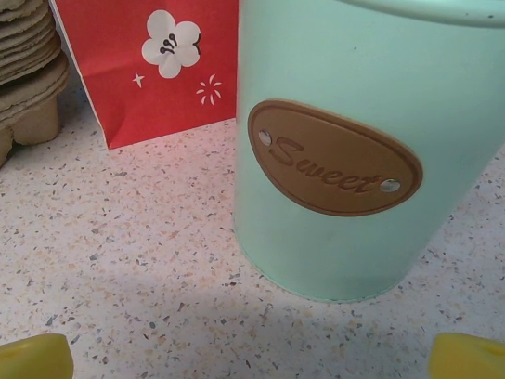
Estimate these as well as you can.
Camera view: the red paper bag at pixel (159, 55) left or right of the gripper? left
My hand camera: how far up or down to the red paper bag from my aim in meters? up: 0.064 m
I need to point straight at the pulp cup carriers. How much left/right, how much up/down in meters? left: 0.119 m / up: 0.057 m
How far is it, along the gripper's heading, from the fingertips to the red paper bag in meters? roughly 0.159 m
Is the gripper pointing at the mint tin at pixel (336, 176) tightly enough, meaning within 0.02 m? Answer yes or no. no
